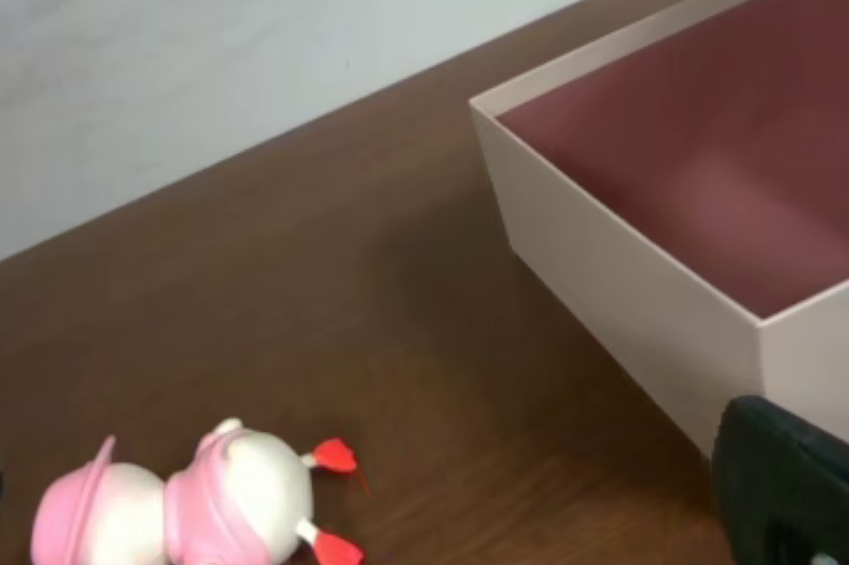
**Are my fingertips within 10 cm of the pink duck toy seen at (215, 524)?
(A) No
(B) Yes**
(A) No

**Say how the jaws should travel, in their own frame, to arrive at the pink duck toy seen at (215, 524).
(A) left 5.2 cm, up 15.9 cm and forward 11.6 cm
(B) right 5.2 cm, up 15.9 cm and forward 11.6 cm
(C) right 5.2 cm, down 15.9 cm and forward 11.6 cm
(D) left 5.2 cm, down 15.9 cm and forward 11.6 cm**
(D) left 5.2 cm, down 15.9 cm and forward 11.6 cm

